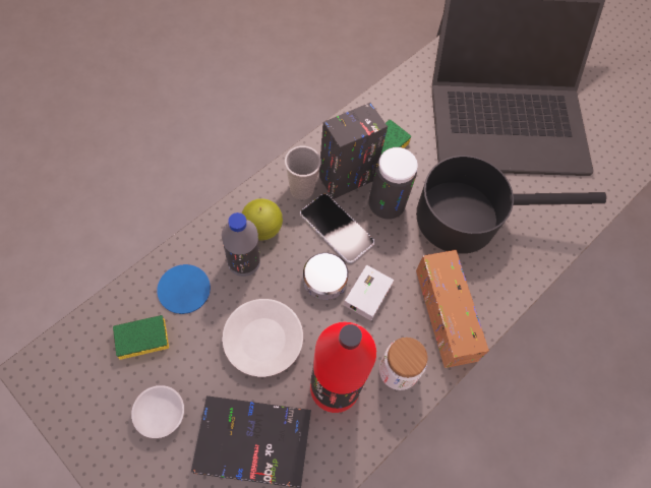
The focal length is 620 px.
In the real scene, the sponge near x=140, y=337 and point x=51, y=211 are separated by 128.9 cm, point to point.
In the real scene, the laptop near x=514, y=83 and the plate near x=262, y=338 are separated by 79.4 cm, point to point.
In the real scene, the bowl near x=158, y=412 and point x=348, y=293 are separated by 39.8 cm, point to point.
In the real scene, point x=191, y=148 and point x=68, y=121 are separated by 48.3 cm, point to point.
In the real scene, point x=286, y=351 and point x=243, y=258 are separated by 18.2 cm, point to point.
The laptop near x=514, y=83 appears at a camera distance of 137.8 cm.
